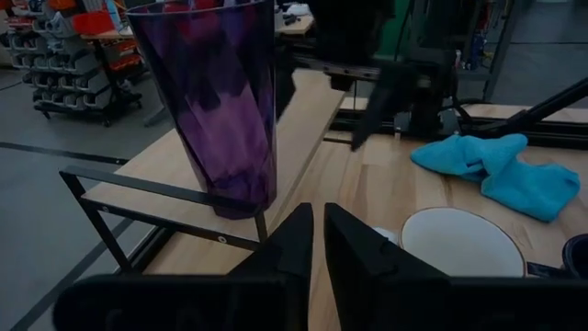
[request] How far off is the surface at column 542, row 196 from whoever took this picture? Roughly is fine.
[reply] Approx. 42 cm.
[request] The light wooden shelf at column 305, row 117 — depth? Roughly is fine.
[reply] Approx. 39 cm.
[request] How far into the scene is the surface at column 353, row 285, counting from the camera? Roughly is fine.
[reply] Approx. 7 cm.
[request] Based on this photo, what's the distance between the surface at column 81, row 62 and the tumbler at column 216, row 101? Roughly is fine.
[reply] Approx. 315 cm.
[request] Which is further off, the tumbler at column 216, row 101 or the surface at column 412, row 57?
[reply] The surface at column 412, row 57.
[request] Of the surface at column 81, row 62 and the surface at column 208, row 267, which has the smaller depth?
[reply] The surface at column 208, row 267.
[request] Depth reading at the surface at column 17, row 181? Roughly is fine.
[reply] Approx. 210 cm.
[request] What distance is the surface at column 63, row 178 from the camera at? Roughly is fine.
[reply] Approx. 27 cm.
